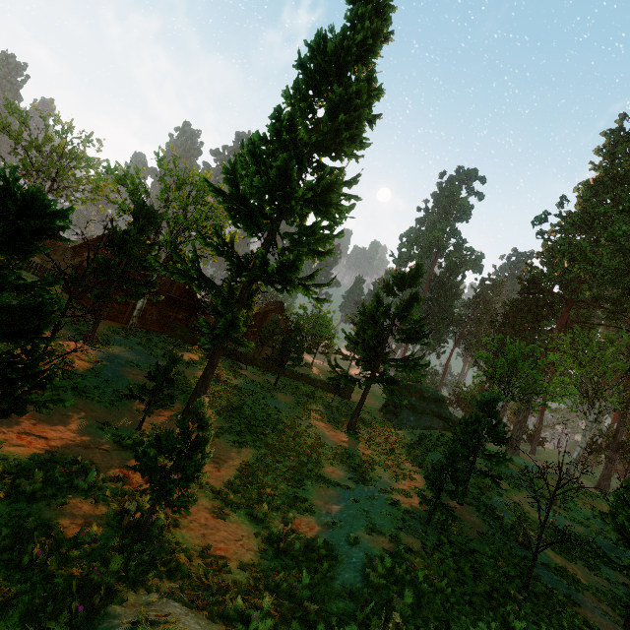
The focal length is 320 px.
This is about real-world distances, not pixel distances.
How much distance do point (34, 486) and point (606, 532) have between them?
3067cm

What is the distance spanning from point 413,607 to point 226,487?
7306mm

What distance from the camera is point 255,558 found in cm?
904

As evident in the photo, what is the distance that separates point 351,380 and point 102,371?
1617cm

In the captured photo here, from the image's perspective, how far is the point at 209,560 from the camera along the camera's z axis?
8227 mm

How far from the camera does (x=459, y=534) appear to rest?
13562 millimetres

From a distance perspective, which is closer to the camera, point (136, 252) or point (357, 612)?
point (357, 612)

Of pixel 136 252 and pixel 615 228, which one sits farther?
pixel 615 228

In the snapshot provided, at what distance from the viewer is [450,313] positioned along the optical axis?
6381 cm

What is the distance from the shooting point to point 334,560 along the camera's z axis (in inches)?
391

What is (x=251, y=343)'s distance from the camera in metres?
13.9

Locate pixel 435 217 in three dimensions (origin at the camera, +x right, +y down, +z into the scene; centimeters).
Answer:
(2706, -2198, 7069)

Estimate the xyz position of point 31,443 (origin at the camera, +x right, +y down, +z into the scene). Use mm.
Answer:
(-8367, 3798, 9312)

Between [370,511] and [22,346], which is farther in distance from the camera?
[370,511]

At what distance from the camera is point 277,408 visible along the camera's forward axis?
75.6ft

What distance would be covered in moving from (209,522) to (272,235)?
12527 millimetres

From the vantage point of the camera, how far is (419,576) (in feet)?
31.1

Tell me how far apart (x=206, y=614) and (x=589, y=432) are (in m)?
40.7

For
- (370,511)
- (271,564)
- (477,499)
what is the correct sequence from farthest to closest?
(477,499)
(370,511)
(271,564)

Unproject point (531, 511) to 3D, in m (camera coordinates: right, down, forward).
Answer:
(12.74, 11.58, 18.58)

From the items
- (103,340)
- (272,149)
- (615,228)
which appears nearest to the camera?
(272,149)

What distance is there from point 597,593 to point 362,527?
33.1 ft

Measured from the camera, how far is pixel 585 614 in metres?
10.7
